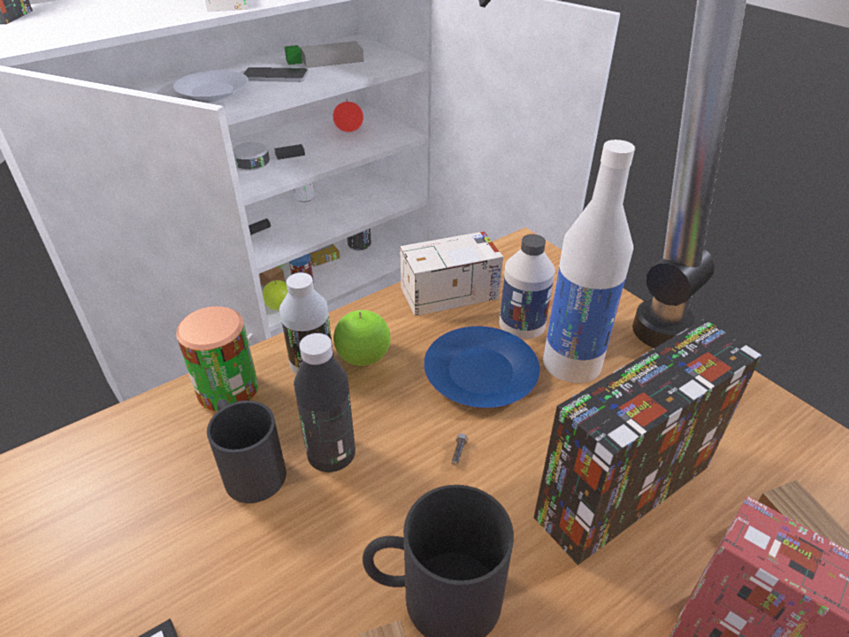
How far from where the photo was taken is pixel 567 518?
0.59 metres

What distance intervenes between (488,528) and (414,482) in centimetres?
13.7

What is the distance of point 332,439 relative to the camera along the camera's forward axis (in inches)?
25.90

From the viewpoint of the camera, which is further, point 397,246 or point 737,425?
point 397,246

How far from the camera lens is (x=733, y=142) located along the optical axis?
9.521ft

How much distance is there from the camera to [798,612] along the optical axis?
1.437 feet

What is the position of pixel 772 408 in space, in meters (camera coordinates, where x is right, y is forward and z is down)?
(0.423, 0.767, 0.109)

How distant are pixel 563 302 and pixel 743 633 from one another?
14.59 inches

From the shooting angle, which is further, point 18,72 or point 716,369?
point 18,72

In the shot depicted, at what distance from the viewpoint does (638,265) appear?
84.98 inches

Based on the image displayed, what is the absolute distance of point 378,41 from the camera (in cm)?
161.7

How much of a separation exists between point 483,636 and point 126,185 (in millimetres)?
824

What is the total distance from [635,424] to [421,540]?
0.718ft

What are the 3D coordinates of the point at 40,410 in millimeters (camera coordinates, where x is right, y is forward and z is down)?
(-1007, 1653, 240)

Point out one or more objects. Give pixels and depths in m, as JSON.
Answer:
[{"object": "bottle", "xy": [302, 316], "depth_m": 0.742}]

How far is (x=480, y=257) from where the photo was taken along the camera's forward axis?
87.6cm

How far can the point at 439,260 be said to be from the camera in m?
0.87

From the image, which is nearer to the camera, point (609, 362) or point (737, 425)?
point (737, 425)
